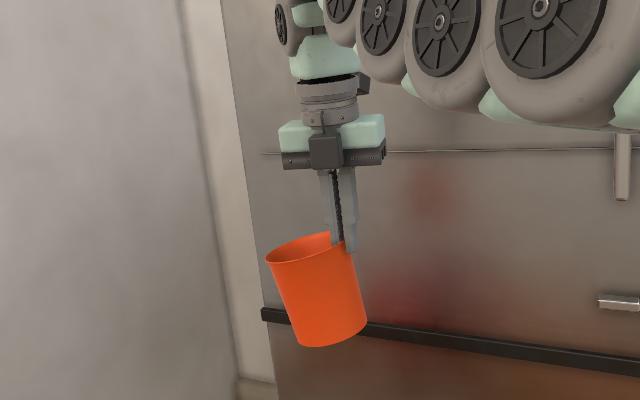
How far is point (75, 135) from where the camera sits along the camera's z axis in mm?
1836

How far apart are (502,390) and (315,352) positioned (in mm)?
324

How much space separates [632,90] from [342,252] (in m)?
0.49

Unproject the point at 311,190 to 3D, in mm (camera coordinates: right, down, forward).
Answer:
(-14, -15, 929)

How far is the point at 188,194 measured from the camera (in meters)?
2.32

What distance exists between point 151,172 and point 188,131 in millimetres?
265

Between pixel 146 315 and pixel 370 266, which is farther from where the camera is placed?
pixel 146 315

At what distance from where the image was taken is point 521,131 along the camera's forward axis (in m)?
0.75

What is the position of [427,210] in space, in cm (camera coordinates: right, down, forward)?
(15.9, 1.6, 84.5)

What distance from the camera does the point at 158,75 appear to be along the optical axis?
215.3 centimetres

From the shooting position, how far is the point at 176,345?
227.8 cm

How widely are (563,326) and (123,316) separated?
5.351 ft

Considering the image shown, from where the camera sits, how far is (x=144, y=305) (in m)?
2.12

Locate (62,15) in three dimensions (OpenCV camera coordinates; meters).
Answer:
(-0.804, -0.576, 1.783)

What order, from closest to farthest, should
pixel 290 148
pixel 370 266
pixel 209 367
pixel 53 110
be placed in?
pixel 290 148
pixel 370 266
pixel 53 110
pixel 209 367

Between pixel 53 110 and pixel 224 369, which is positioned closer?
pixel 53 110

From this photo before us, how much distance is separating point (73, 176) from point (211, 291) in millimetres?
850

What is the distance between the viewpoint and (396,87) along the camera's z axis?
2.674 ft

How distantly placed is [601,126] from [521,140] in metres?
0.56

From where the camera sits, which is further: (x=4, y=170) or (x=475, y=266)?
(x=4, y=170)

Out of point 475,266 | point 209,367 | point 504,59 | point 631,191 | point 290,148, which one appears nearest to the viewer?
point 504,59

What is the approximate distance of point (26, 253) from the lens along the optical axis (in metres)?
1.70

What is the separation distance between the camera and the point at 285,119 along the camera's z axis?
0.92 m
